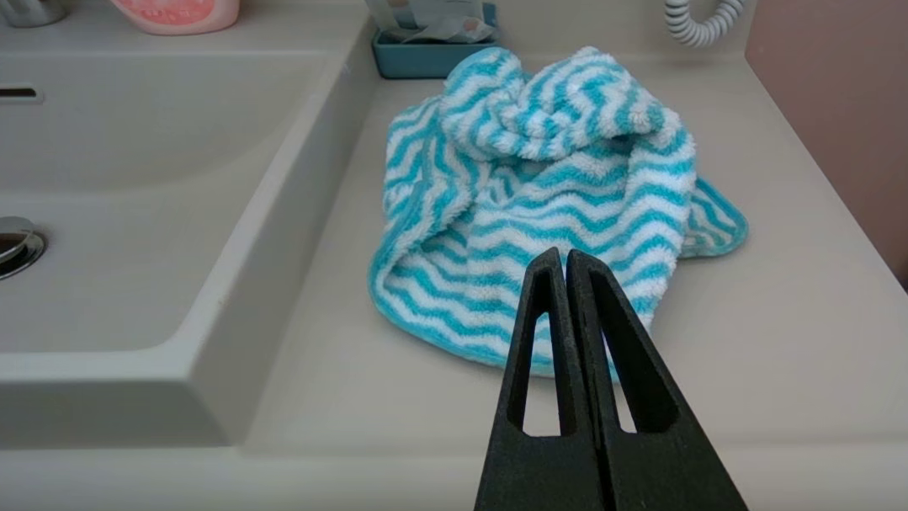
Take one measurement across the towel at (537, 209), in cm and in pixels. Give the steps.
True size ≈ 19.1 cm
Endpoints: (397, 326), (662, 105)
Size in the image = √((662 - 397)² + (326 - 105)²) = 345 px
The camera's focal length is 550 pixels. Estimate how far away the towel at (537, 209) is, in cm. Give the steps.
Depth = focal length · true size / size in the image = 550 · 19.1 / 345 = 30.4 cm
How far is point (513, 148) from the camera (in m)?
0.321
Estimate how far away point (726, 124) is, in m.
0.442
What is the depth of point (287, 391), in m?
0.284
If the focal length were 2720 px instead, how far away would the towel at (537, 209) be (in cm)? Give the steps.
Depth = focal length · true size / size in the image = 2720 · 19.1 / 345 = 150.6 cm
